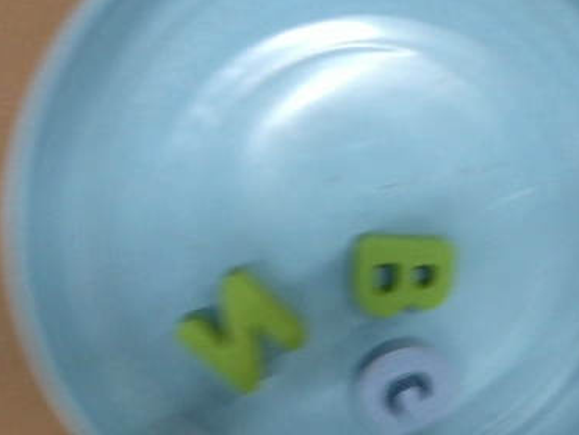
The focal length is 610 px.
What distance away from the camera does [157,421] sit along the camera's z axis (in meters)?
0.190

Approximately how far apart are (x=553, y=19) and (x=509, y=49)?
1.5 cm

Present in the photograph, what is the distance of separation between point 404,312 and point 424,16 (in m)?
0.090

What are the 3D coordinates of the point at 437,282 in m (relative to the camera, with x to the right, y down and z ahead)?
(0.046, 0.020, 0.183)

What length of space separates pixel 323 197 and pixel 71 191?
0.071 metres

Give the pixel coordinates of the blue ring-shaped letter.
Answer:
(402, 382)

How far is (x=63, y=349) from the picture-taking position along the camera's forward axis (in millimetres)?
178

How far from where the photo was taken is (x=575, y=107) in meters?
0.178

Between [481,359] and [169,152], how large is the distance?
0.390 feet

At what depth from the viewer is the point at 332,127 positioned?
182 mm

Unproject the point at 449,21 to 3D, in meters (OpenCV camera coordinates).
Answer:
(0.047, -0.057, 0.175)

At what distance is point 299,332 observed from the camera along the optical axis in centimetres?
18.7

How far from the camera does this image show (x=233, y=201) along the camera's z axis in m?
0.186

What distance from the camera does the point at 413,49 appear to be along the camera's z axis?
0.178 metres

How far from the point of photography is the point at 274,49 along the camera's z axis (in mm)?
178
